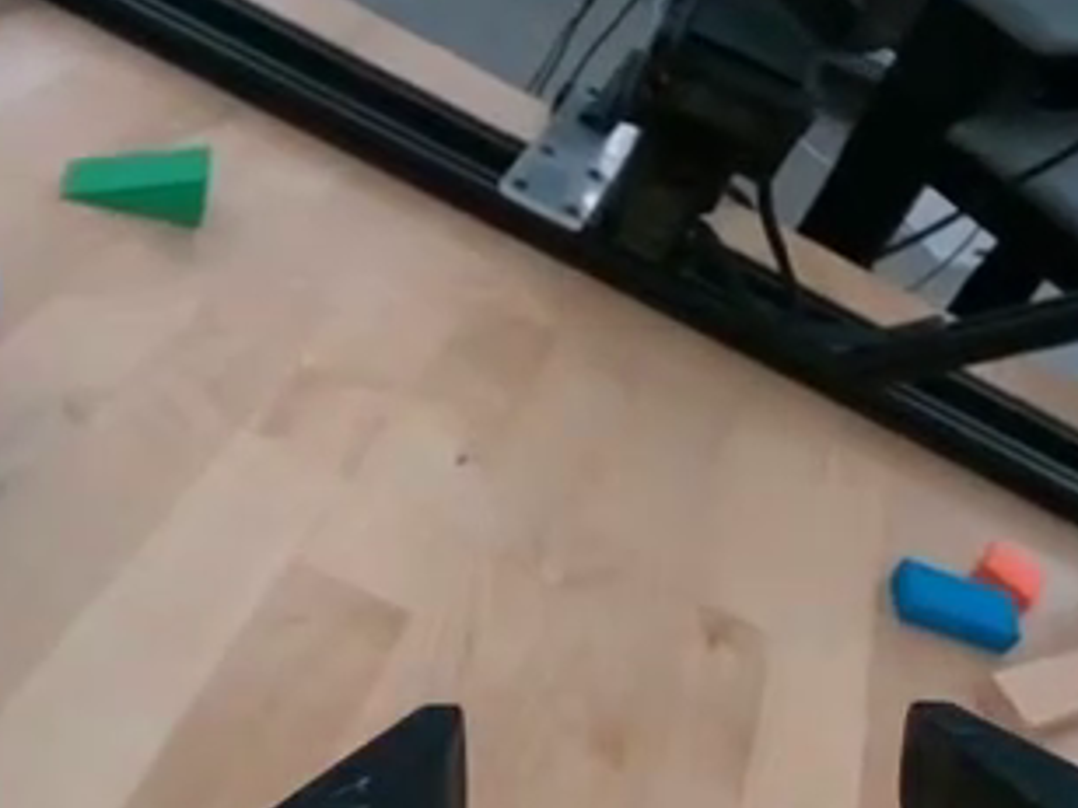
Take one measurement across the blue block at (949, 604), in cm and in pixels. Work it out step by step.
Physical size ≈ 6.8 cm
Opposite edges: (889, 583), (1021, 629)
Size in the image = √((1021 - 889)² + (629 - 583)²) = 140 px
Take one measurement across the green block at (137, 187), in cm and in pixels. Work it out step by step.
Physical size ≈ 6.2 cm
Opposite edges: (61, 187), (204, 187)
Size in the image = 204 - 61 = 143 px
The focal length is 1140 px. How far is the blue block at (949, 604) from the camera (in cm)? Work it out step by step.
Distance from the camera = focal length × physical size / size in the image = 1140 × 6.8 / 140 = 55.4 cm
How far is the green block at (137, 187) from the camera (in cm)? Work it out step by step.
Distance from the camera = focal length × physical size / size in the image = 1140 × 6.2 / 143 = 49.4 cm
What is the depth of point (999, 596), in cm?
54.4
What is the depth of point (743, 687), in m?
0.461
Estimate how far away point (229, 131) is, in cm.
58.8
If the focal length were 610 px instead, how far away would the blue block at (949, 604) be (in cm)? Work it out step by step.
Distance from the camera = focal length × physical size / size in the image = 610 × 6.8 / 140 = 29.6 cm
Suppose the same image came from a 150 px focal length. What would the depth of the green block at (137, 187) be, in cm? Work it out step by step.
Distance from the camera = focal length × physical size / size in the image = 150 × 6.2 / 143 = 6.5 cm
